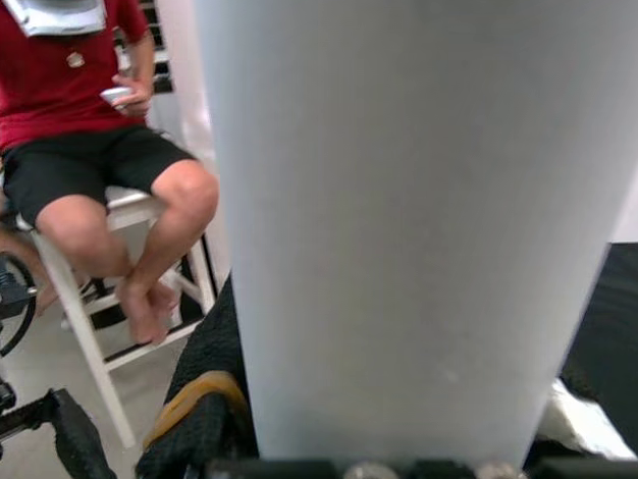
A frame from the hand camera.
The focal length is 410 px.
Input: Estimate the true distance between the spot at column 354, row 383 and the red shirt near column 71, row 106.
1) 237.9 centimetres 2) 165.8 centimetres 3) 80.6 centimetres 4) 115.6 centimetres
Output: 4
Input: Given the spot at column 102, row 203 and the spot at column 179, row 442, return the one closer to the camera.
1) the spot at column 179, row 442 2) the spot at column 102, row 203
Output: 1
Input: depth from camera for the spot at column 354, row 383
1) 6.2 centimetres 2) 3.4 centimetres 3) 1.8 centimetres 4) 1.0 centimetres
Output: 1
